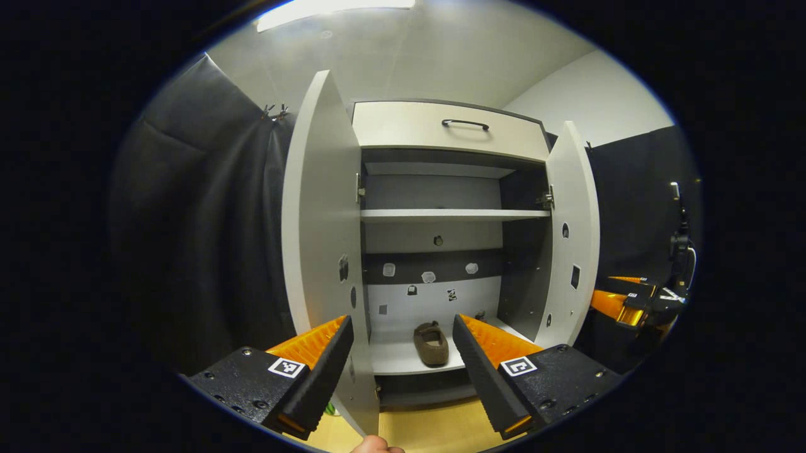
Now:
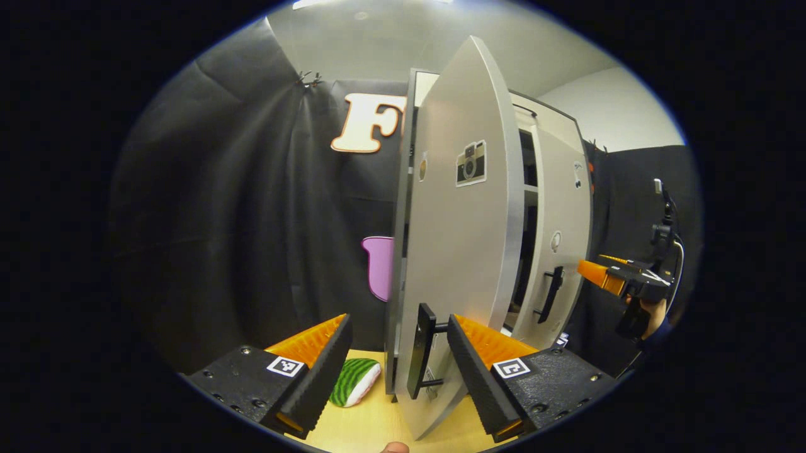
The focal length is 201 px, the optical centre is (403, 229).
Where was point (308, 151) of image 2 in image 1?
[281, 187]
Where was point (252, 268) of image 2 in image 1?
[241, 301]
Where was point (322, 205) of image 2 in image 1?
hidden
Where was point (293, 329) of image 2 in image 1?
hidden
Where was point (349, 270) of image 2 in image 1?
hidden
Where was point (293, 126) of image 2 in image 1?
[265, 164]
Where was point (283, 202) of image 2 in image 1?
[263, 238]
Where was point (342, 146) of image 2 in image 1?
hidden
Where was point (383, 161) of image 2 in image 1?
hidden
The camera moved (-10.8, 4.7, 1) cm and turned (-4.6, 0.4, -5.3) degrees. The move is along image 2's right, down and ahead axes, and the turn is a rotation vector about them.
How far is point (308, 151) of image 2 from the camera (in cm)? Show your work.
Same point in image 1: (281, 187)
Lens distortion: too large to triangulate
Depth ≈ 61.2 cm
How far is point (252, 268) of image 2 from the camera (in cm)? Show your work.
Same point in image 1: (241, 301)
Lens distortion: too large to triangulate
Depth ≈ 45.7 cm
